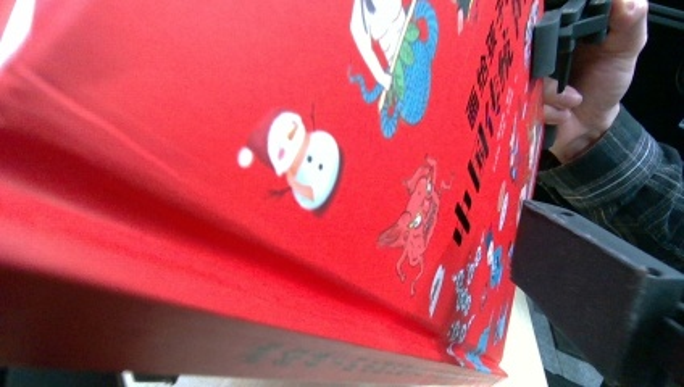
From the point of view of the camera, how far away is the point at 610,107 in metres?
0.24

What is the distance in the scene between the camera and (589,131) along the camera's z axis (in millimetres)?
254

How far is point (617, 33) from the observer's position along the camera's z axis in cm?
19.3

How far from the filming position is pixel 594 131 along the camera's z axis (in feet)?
0.83

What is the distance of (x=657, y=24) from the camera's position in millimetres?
869

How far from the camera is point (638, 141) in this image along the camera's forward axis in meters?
0.26

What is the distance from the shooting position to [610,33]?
19.5 cm

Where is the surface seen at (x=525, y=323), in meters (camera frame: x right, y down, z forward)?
(0.176, 0.125, 0.334)

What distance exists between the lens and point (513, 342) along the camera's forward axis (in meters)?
0.31

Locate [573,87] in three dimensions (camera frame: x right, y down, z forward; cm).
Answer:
(15.4, -7.1, 23.2)

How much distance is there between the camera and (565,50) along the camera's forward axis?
0.18 m

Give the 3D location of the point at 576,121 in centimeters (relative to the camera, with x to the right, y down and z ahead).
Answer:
(16.8, -5.2, 24.9)
